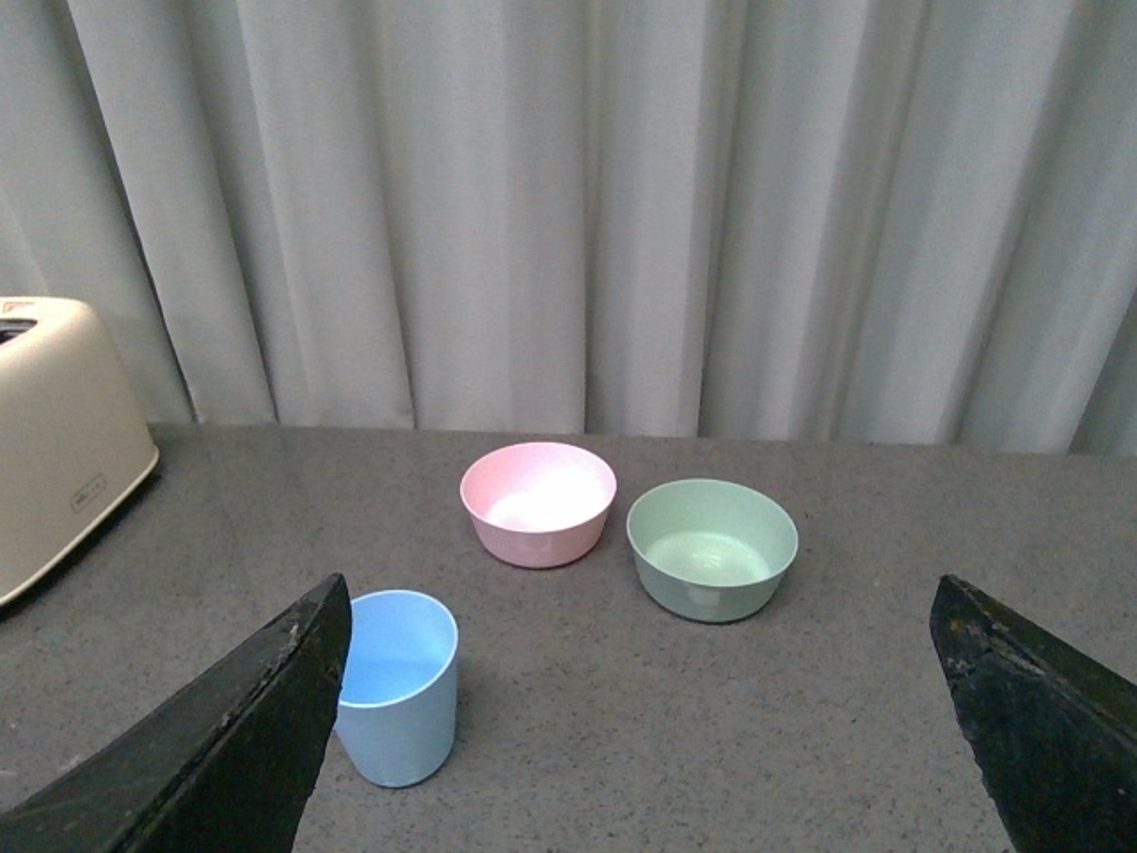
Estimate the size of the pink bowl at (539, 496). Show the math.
Physical size ~ 11.4 cm
Edge pixels: (464, 505), (610, 505)
Apparent size = 610 - 464 = 146 px
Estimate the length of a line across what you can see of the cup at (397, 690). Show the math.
Physical size ~ 10.2 cm
Edge pixels: (389, 786), (407, 590)
Apparent size = sqrt((407 - 389)**2 + (786 - 590)**2) = 197 px
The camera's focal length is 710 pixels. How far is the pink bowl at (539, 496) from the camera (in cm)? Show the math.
Depth = focal length * physical size / apparent size = 710 * 11.4 / 146 = 55.4 cm
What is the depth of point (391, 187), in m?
0.606
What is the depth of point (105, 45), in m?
0.518
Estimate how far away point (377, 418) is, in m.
0.716
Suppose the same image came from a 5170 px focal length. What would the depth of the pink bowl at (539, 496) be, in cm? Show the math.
Depth = focal length * physical size / apparent size = 5170 * 11.4 / 146 = 403.7 cm
